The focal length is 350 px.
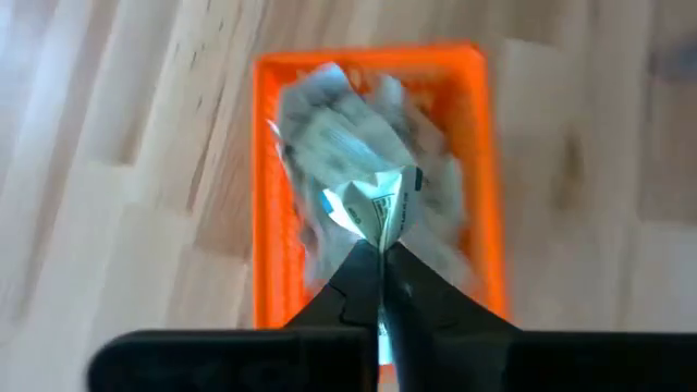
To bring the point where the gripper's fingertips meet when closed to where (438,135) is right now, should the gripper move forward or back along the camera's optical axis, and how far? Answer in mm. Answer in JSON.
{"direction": "forward", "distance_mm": 93}

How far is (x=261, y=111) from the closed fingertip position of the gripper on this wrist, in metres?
0.11

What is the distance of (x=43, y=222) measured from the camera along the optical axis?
241mm

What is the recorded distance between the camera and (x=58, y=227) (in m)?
0.24

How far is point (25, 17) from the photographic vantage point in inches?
10.30

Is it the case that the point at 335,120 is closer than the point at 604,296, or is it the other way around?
the point at 335,120

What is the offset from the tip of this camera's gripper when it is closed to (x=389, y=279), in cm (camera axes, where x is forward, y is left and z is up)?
(-2.2, 0.1, -0.1)

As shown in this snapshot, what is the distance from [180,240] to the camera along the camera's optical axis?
0.764 ft

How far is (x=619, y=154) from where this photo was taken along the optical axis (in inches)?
8.62

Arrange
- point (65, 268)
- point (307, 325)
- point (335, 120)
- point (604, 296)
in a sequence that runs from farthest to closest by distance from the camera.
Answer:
point (65, 268), point (604, 296), point (335, 120), point (307, 325)

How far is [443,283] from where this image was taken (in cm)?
7.7

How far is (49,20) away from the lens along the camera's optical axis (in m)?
0.26

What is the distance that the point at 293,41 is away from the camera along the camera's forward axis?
0.802 ft

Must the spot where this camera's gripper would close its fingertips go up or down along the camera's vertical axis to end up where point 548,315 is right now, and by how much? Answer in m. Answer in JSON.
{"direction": "down", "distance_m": 0.050}

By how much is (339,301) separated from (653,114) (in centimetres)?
25.7

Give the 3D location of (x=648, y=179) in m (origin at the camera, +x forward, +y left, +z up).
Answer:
(0.216, -0.184, 0.013)

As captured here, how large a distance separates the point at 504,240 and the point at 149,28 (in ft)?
0.94

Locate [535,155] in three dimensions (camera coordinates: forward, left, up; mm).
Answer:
(223, -117, 29)

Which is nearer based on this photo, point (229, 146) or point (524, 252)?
point (524, 252)

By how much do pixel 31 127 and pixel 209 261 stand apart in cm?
16.7

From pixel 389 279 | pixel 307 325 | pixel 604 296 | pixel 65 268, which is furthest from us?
pixel 65 268

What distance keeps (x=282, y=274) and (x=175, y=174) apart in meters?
0.11

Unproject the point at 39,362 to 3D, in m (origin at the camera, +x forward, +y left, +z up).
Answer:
(0.229, 0.204, -0.106)

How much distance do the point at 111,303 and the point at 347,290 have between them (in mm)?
228

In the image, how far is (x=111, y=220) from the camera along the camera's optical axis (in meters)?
0.24

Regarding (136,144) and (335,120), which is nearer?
(335,120)
